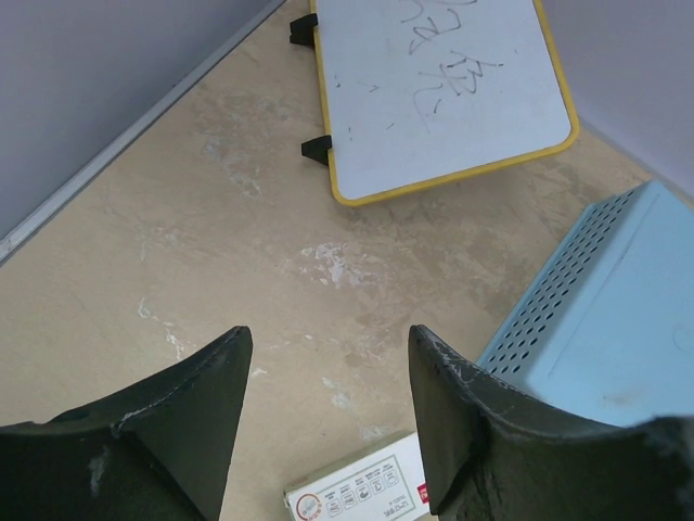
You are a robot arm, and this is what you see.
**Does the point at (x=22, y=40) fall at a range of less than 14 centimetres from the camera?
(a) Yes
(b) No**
b

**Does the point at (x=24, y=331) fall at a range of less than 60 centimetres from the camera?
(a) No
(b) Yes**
b

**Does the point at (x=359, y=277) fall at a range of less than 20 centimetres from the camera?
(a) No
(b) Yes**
a

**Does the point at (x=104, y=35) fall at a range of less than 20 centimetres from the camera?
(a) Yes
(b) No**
b

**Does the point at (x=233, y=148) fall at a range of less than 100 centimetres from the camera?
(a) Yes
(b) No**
a

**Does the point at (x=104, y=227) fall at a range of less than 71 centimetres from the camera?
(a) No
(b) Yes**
b

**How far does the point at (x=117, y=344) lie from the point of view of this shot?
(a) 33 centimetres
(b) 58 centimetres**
a

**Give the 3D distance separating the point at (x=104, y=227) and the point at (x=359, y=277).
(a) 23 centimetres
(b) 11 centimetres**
a

